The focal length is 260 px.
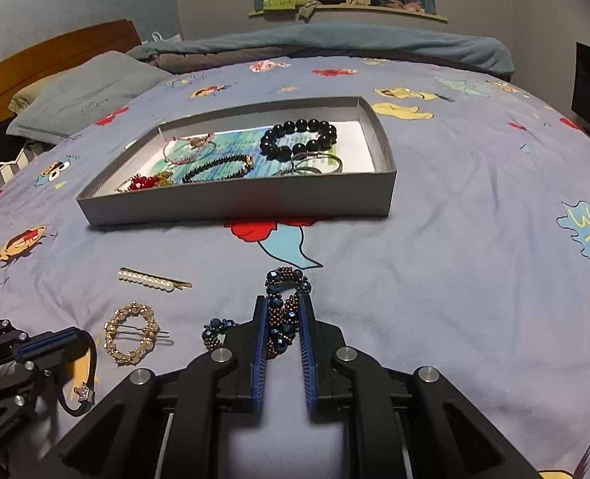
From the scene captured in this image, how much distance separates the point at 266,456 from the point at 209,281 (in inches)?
4.10

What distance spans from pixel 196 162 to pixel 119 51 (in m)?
1.639

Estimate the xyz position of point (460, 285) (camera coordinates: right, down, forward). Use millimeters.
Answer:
(92, 25, 124)

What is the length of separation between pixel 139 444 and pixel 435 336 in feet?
0.402

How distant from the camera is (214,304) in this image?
0.454 feet

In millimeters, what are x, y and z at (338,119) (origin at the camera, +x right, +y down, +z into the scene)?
(56, -150, 304)

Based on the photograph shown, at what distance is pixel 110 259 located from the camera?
0.587 feet

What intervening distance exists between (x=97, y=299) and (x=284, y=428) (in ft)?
0.505

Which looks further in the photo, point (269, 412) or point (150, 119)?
point (150, 119)

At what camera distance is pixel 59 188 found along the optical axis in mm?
312

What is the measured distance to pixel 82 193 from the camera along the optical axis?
208 mm

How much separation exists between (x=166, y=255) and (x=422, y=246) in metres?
0.173

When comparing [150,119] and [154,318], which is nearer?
[154,318]

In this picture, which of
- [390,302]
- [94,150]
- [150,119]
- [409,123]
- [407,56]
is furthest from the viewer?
[407,56]

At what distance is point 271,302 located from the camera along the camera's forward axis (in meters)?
0.120

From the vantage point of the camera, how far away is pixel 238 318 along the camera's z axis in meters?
0.130

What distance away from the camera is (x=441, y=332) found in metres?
0.107

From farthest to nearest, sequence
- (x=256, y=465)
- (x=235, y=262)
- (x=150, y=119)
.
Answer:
(x=150, y=119), (x=235, y=262), (x=256, y=465)

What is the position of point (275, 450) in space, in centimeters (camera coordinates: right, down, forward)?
(-0.6, 8.3, 7.9)

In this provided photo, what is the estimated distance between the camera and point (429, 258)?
0.141 metres

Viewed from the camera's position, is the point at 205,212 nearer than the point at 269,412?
No

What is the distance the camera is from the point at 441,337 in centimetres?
10.5

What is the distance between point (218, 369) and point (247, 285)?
0.254 feet
